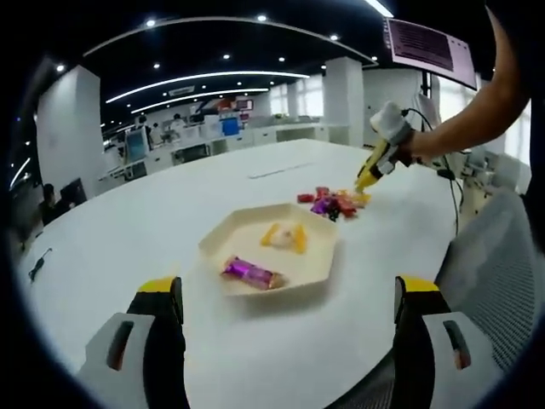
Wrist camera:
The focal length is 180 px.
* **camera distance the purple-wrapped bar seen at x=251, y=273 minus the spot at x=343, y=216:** -6 inches
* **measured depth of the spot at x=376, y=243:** 11 inches
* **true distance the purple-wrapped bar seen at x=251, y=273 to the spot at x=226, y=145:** 97 inches
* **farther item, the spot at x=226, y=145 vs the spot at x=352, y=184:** the spot at x=226, y=145
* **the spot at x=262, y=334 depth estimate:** 6 inches
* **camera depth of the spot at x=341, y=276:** 9 inches
